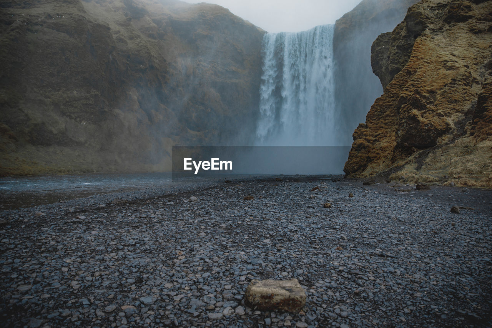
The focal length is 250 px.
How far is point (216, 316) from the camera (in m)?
3.402
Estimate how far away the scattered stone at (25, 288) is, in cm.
396.1
